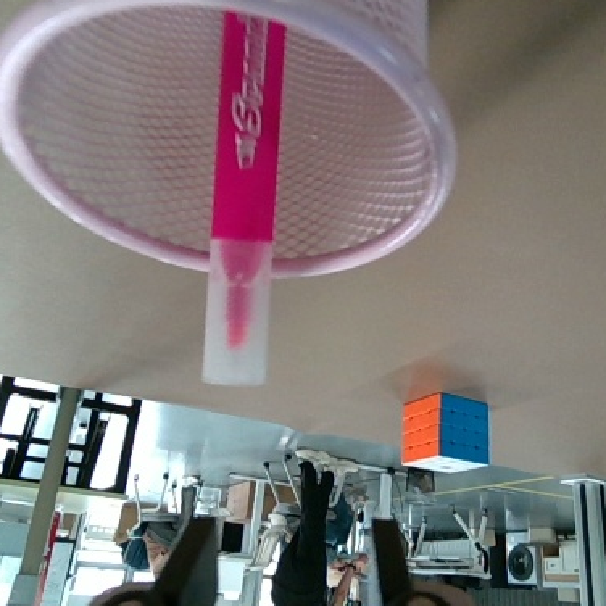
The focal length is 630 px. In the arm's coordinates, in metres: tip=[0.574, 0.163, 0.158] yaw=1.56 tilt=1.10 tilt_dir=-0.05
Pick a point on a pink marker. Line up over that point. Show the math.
Pink marker: pixel (247, 253)
Spot straight below the gripper: (333, 75)
Offset right in the picture ≈ -0.011 m
Offset up in the picture ≈ 0.060 m, after correcting for the viewing angle (in raw pixels, the point is below the landing spot)
Picture right, in the arm's axes = (cos(yaw), sin(yaw)) = (cos(1.56), sin(1.56)) = (0.011, 1.000)
Picture up, in the arm's axes = (-sin(yaw), cos(yaw)) = (-1.000, 0.011)
Move = offset right × picture right + offset up × picture up = -0.011 × (0.011, 1.000) + 0.060 × (-1.000, 0.011) = (-0.060, -0.010) m
Target = tip + move = (0.574, 0.163) + (-0.060, -0.010) = (0.514, 0.153) m
Distance to move = √((-0.060)² + (-0.010)²) = 0.061 m
Already lined up (within 0.02 m)? 0.061 ≥ 0.02, so no
